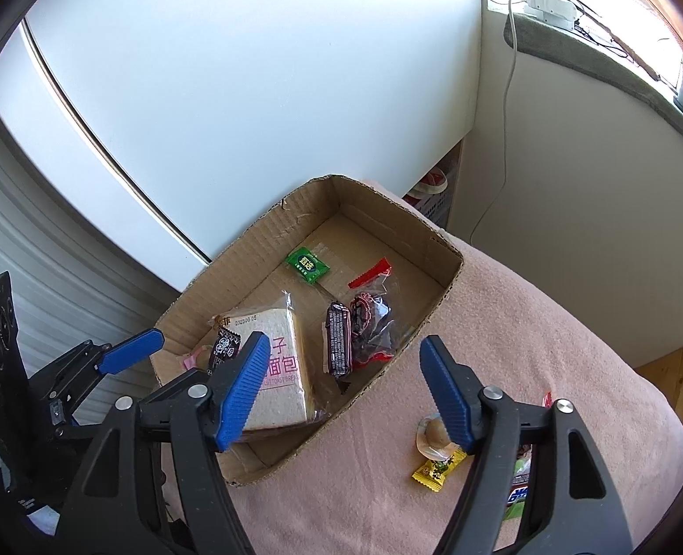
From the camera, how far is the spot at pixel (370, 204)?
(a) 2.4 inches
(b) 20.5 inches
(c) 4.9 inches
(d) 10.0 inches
(d) 10.0 inches
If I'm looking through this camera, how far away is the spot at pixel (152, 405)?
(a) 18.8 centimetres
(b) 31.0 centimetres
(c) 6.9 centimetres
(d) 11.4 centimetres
(c) 6.9 centimetres
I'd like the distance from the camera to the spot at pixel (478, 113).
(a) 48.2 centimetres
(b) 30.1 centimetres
(a) 48.2 centimetres
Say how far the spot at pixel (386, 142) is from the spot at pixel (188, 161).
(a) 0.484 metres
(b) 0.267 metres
(b) 0.267 metres
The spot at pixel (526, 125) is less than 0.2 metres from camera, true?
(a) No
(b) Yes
(a) No
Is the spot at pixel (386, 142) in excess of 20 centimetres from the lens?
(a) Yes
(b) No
(a) Yes
